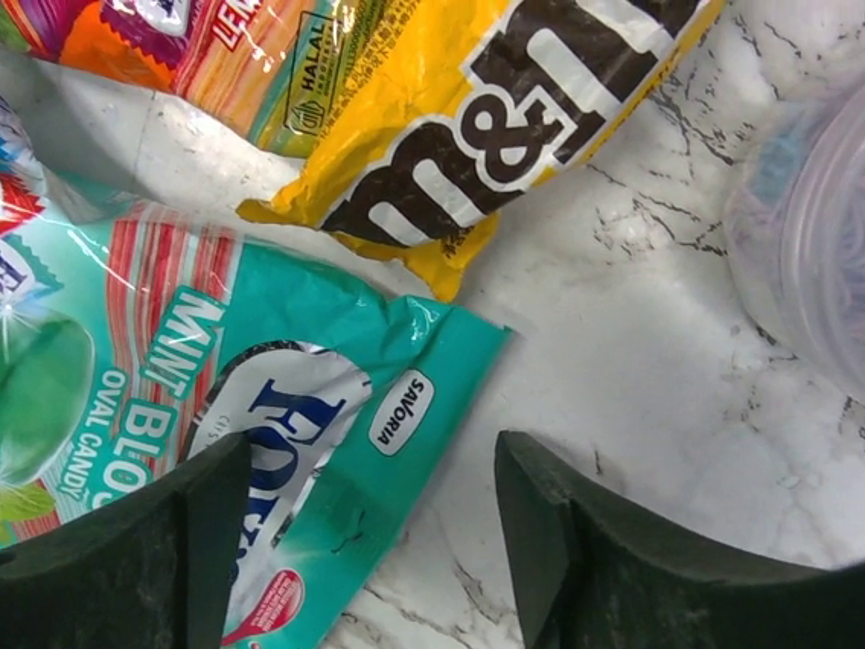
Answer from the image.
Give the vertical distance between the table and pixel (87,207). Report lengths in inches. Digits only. 1.2
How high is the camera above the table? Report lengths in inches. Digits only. 5.6
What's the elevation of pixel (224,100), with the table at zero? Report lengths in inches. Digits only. 0.9
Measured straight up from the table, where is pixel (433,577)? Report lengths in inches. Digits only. 0.0
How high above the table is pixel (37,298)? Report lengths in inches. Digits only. 1.6
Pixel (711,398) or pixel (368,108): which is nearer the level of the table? pixel (711,398)
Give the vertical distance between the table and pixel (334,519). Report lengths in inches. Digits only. 0.7
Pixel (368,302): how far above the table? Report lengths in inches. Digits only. 0.7
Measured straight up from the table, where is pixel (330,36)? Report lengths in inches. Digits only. 0.9
